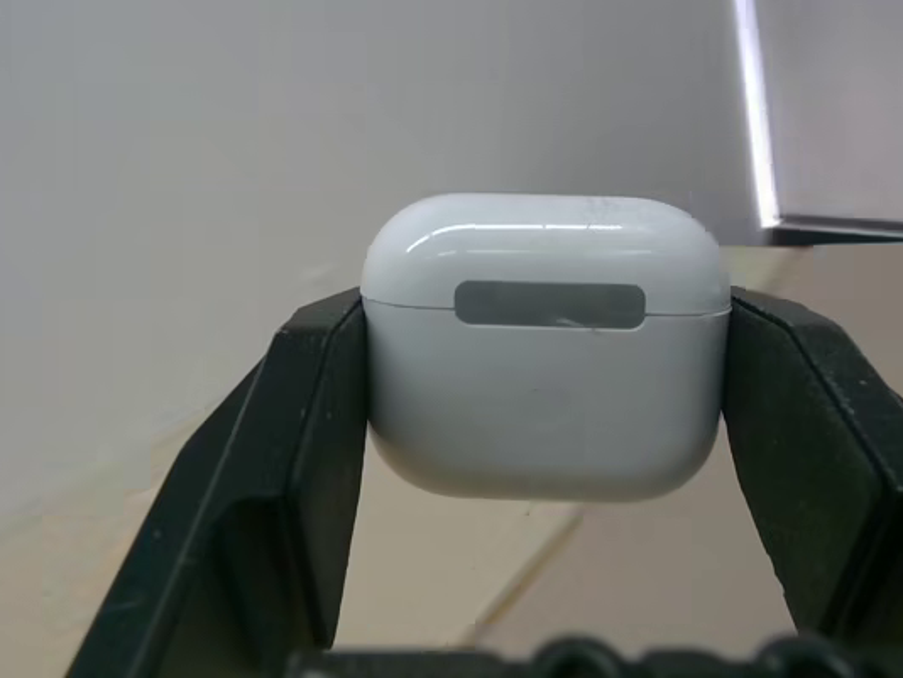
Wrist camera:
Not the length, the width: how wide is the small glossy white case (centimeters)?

4.6 centimetres

